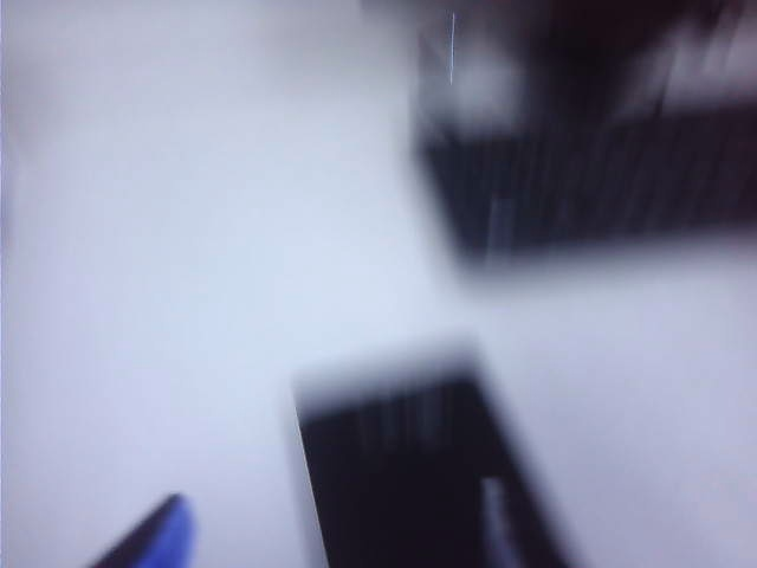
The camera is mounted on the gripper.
In this image, the drive seen at x=402, y=462 sits on the gripper's right.
From the lens, the drive seen at x=402, y=462 is about eight inches away.
